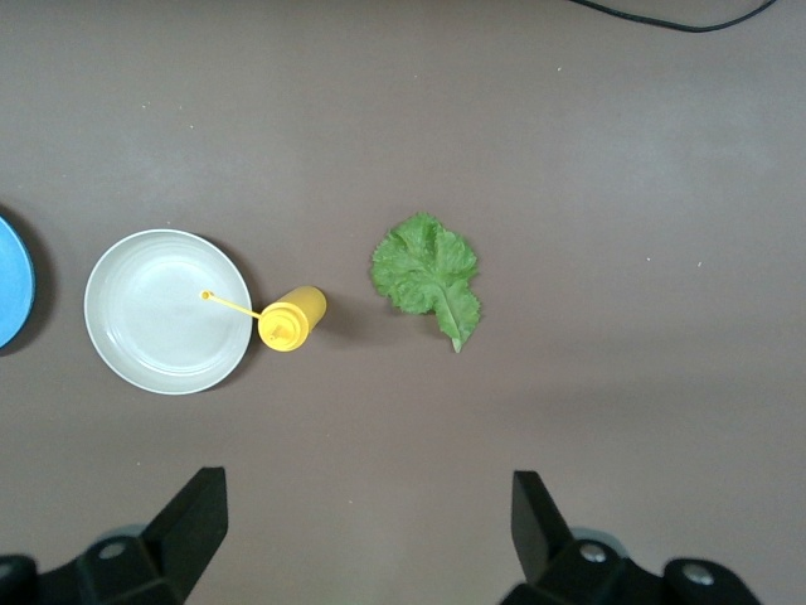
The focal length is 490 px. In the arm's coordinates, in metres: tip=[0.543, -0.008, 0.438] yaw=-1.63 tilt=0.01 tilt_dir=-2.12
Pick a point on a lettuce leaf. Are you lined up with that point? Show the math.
Lettuce leaf: at (428, 275)
Going straight down, the gripper lands at: (392, 311)
Offset right in the image ≈ 0.043 m
Offset up in the image ≈ 0.044 m
Image right, in the arm's axes = (cos(yaw), sin(yaw)) = (cos(-1.63), sin(-1.63)) = (-0.059, -0.998)
Image up, in the arm's axes = (-sin(yaw), cos(yaw)) = (0.998, -0.059)
Move = offset right × image right + offset up × image up = 0.043 × (-0.059, -0.998) + 0.044 × (0.998, -0.059) = (0.041, -0.046) m
Target = tip + move = (0.543, -0.008) + (0.041, -0.046) = (0.584, -0.054) m
Distance to move = √(0.041² + (-0.046)²) = 0.062 m
Lined up (within 0.02 m)? 0.062 ≥ 0.02, so no
